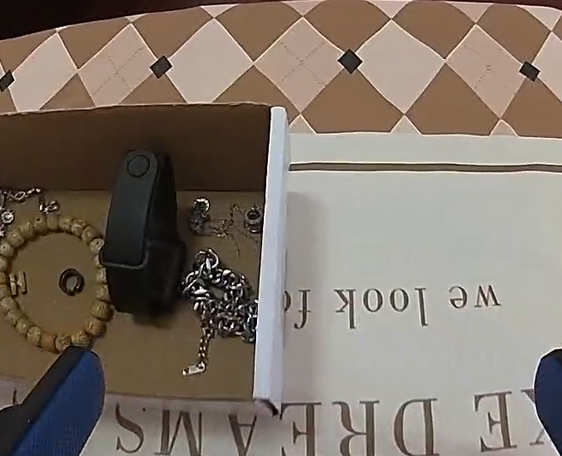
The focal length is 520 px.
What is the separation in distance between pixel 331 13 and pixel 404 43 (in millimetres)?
56

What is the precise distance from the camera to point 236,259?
0.855 ft

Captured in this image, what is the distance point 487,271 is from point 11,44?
0.364m

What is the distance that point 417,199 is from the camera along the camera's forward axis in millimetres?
271

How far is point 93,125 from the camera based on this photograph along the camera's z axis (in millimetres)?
228

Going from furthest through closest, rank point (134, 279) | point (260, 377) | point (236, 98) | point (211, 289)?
point (236, 98) > point (211, 289) > point (134, 279) > point (260, 377)

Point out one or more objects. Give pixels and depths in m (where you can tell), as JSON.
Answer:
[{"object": "wooden bead bracelet", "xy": [45, 234]}, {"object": "black smart band", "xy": [141, 238]}, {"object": "table cloth", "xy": [457, 238], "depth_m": 0.260}]

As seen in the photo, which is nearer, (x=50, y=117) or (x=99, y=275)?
(x=50, y=117)

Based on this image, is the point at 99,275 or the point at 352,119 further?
the point at 352,119

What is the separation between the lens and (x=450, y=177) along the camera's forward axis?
27.5 centimetres

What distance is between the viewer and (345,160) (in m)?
0.283

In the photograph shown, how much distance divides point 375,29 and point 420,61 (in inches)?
1.58

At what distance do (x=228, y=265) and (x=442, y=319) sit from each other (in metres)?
0.109

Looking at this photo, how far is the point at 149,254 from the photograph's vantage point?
0.218 meters

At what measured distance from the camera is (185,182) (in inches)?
10.58

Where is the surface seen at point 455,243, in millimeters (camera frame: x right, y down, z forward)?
(90, 9, 259)

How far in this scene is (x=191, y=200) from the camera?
0.276 m

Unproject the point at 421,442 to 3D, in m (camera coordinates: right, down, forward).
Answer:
(0.063, 0.099, 0.219)
